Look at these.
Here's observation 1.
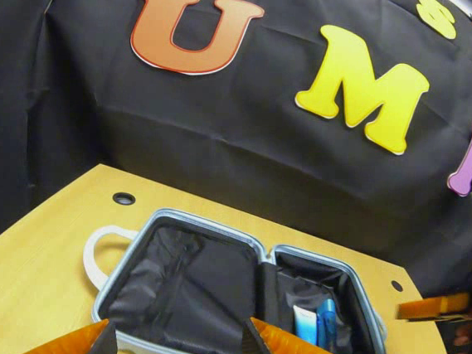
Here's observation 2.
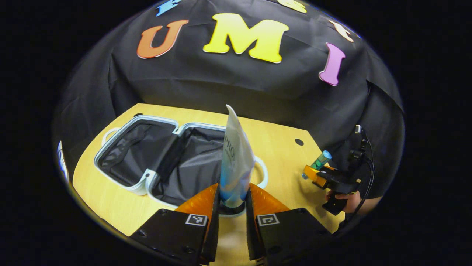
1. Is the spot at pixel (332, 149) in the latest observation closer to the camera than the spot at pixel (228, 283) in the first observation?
No.
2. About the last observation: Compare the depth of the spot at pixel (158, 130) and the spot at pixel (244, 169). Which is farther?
The spot at pixel (158, 130).
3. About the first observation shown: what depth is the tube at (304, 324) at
~379 millimeters.
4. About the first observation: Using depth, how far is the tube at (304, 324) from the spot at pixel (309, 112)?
~519 millimeters.
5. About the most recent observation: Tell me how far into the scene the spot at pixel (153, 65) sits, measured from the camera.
~389 millimeters.
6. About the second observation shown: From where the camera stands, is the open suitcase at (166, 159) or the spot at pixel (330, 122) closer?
The open suitcase at (166, 159).
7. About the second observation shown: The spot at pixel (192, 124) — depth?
~385 millimeters.
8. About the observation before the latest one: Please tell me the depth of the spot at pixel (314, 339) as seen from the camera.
~348 millimeters.
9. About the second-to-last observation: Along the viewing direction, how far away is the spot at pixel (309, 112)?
~614 millimeters.
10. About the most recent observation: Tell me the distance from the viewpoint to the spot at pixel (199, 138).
~406 millimeters.
